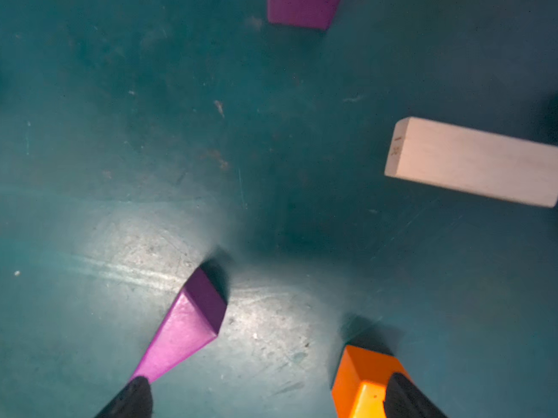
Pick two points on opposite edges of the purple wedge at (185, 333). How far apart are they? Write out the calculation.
True size ≈ 2.2 cm
Endpoints: (163, 321), (206, 345)
Size in pixels = √((206 − 163)² + (345 − 321)²) = 49 px
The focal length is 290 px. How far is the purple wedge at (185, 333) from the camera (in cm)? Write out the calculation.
Depth = focal length × true size ÷ size in pixels = 290 × 2.2 ÷ 49 = 13.0 cm
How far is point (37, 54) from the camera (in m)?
0.138
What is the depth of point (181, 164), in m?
0.145
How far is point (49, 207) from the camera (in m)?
0.149
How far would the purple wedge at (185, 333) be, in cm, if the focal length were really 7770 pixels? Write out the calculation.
Depth = focal length × true size ÷ size in pixels = 7770 × 2.2 ÷ 49 = 348.9 cm
